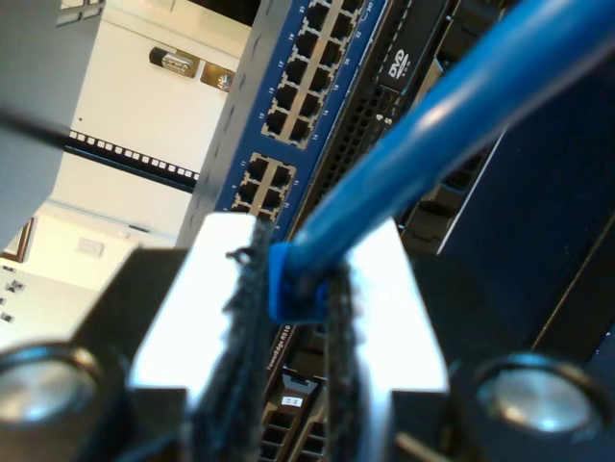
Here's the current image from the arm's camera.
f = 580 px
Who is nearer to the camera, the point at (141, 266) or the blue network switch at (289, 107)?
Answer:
The point at (141, 266), by the look of it.
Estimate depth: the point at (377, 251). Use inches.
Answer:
3.7 in or so.
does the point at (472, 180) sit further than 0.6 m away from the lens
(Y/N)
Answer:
N
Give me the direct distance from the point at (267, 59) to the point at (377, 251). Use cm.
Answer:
About 24.4 cm, straight-line.
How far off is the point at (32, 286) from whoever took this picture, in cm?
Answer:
Approximately 351.3 cm.
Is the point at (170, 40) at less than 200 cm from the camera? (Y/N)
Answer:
N
